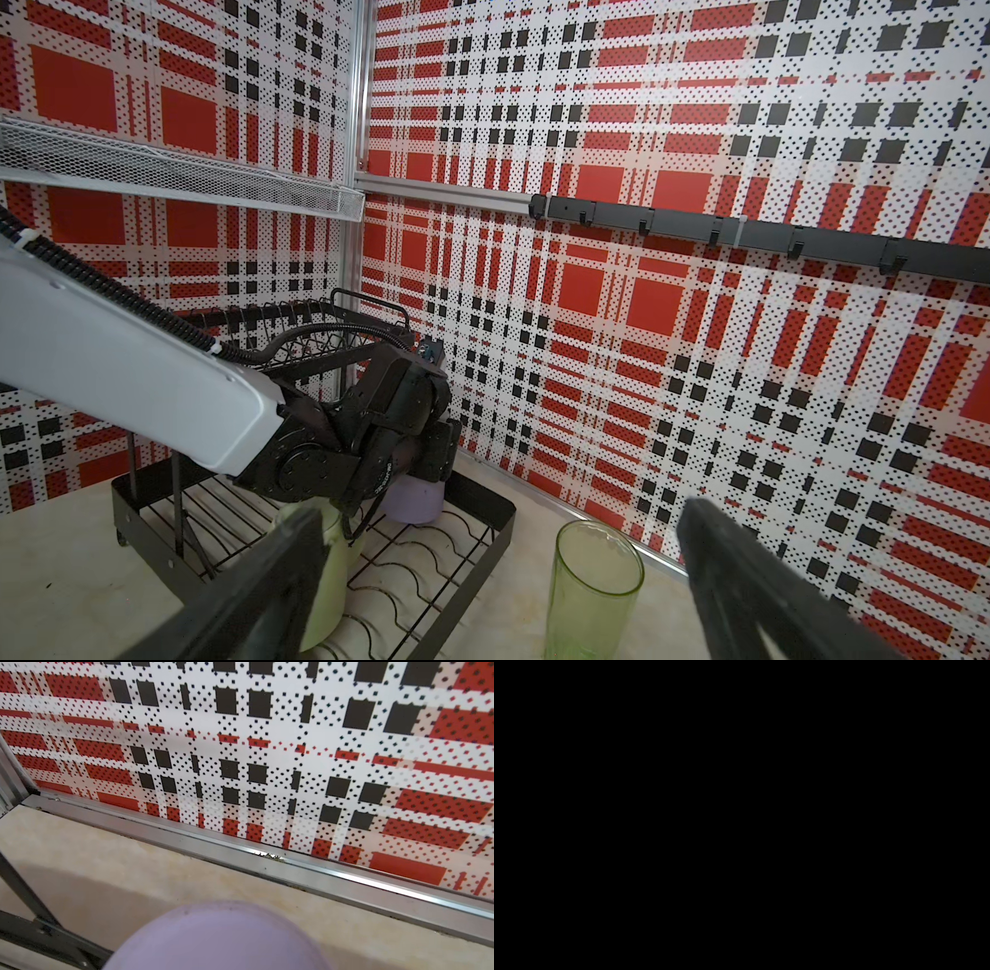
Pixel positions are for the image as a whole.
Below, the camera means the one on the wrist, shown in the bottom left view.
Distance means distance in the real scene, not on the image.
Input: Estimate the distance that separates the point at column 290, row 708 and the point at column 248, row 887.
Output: About 15.8 cm.
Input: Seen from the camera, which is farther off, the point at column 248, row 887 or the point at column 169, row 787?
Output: That's the point at column 169, row 787.
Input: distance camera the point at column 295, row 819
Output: Around 32.3 cm.
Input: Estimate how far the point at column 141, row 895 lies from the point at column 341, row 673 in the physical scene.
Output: 24.4 cm or so.
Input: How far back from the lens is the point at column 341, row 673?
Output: Its depth is about 21.9 cm.
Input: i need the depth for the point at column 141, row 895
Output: Its depth is about 26.0 cm.
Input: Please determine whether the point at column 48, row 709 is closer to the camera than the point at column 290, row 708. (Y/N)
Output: N
